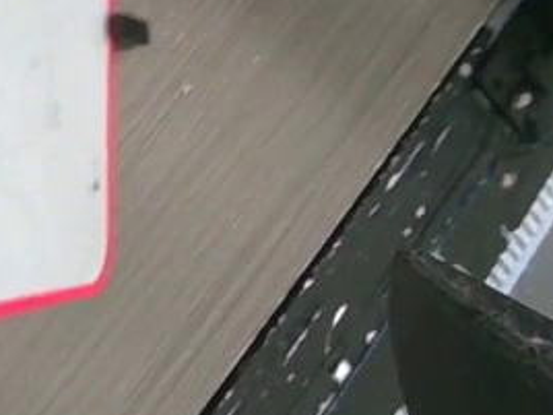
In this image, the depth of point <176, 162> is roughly 50.1 cm.
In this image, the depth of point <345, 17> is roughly 56.3 cm.
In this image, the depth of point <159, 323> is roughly 49.6 cm.
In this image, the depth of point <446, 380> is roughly 12.6 cm.
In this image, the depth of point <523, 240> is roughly 63.4 cm.
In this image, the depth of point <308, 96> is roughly 54.8 cm.
